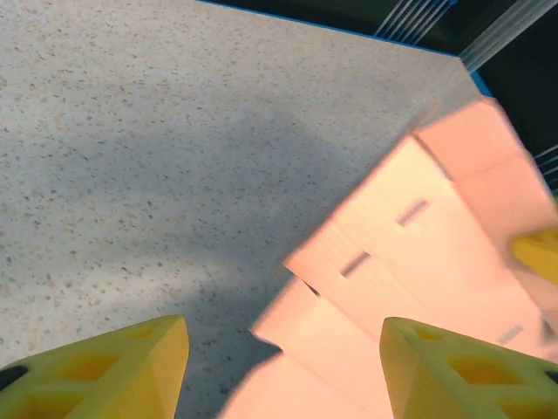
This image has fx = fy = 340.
The distance between the camera and point <26, 96> comes out to 27.2 cm.
The distance between the camera and point <115, 127> comes out to 29.4 cm.
The distance between the camera and point <435, 79> comes out to 61.4 cm.
